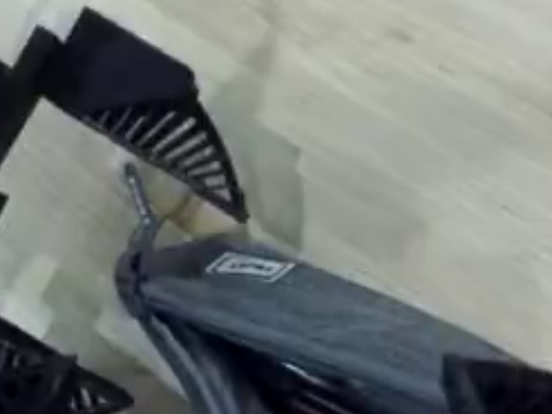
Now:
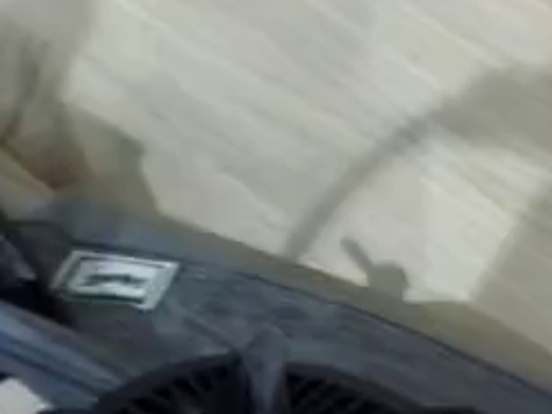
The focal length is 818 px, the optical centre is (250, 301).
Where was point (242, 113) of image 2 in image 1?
[346, 195]
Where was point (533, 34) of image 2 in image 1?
out of view
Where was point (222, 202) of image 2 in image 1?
[325, 257]
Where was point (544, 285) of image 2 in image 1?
out of view
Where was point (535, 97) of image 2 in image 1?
out of view
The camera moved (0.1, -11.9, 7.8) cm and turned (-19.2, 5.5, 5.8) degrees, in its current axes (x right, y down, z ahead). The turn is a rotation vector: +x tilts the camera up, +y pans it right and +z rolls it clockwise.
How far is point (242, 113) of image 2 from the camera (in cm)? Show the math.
In image 1: (346, 195)
Lens distortion: small
Corrected for the turn = (346, 195) rotated by (19.2, -5.5, -5.8) degrees = (245, -113)
Parallax in y = -113 - 113 = -226 px
Pixels from centre = -113 - 301 = -414 px
Depth = (focal length × move down - pixels from centre × move ahead) / parallax = (818 × (-11.9) - (-414) × 7.8) / (-226) = (-9734.2 - (-3229.2)) / (-226) = -6505 / (-226) = 28.8 cm
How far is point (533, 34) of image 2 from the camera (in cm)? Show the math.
In image 1: out of view, so can't triangulate
Depth ≈ 25.8 cm
